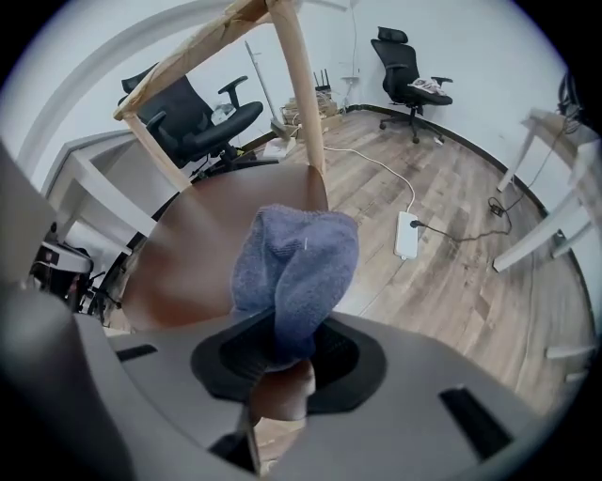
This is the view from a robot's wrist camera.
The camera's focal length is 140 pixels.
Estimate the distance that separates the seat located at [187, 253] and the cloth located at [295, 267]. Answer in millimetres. 179
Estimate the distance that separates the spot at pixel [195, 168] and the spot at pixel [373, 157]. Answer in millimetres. 1494
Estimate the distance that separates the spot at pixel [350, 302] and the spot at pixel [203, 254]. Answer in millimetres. 485
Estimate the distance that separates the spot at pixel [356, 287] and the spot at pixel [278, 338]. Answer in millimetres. 482
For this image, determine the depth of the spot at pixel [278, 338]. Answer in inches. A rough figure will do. 3
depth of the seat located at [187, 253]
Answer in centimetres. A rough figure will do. 18
